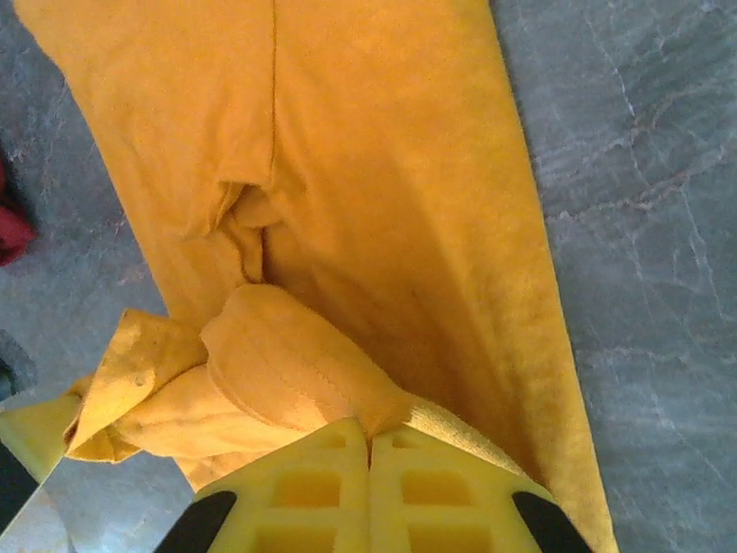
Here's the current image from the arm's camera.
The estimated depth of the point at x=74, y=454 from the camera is 20 cm.
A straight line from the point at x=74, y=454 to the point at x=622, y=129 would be 25 cm long.
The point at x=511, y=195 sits 15 cm from the camera.
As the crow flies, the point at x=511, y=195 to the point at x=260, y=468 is 11 cm.
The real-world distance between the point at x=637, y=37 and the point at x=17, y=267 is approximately 45 cm.
